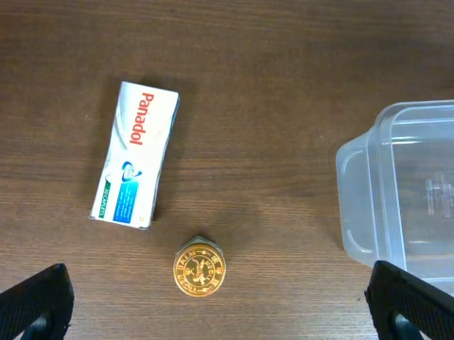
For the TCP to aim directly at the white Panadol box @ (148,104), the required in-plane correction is 65 millimeters to the left and 7 millimeters up.
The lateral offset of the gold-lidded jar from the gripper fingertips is 17 millimeters to the left.
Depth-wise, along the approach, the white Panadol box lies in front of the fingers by 194 millimeters.
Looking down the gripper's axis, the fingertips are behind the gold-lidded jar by 105 millimeters.
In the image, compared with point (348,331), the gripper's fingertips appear higher.
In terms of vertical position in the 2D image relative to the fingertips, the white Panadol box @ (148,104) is further up.
